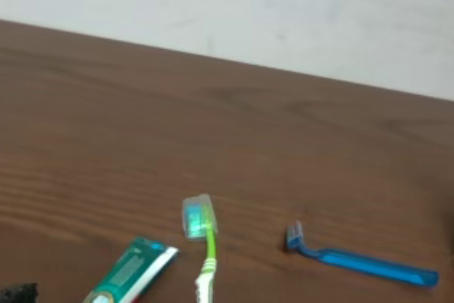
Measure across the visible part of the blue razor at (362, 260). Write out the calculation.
Real size ≈ 11.0 cm
Edge pixels: (287, 233), (432, 286)
Size in the image = sqrt((432 - 287)^2 + (286 - 233)^2) = 154 px
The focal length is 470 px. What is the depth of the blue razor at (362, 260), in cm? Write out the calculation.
Depth = focal length * real size / size in the image = 470 * 11.0 / 154 = 33.6 cm
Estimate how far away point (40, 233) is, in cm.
31.6
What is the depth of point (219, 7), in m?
0.58
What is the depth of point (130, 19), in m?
0.59
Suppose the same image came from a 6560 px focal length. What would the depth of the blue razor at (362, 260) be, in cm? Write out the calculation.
Depth = focal length * real size / size in the image = 6560 * 11.0 / 154 = 468.6 cm
